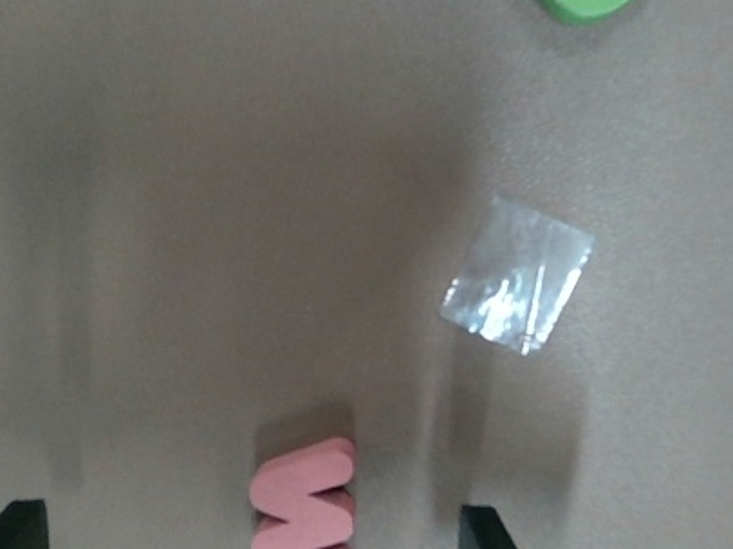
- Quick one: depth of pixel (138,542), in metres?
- Close to 0.170 metres.
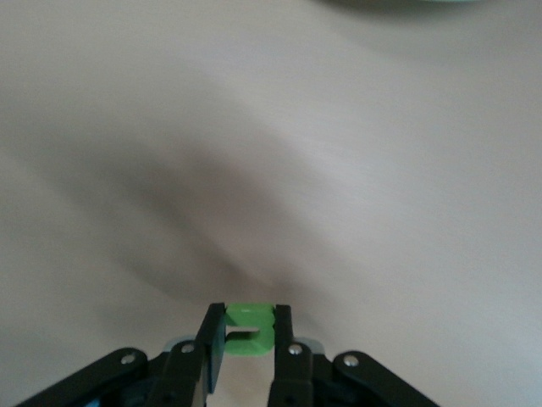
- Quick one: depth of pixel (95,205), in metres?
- Close to 0.169 metres.
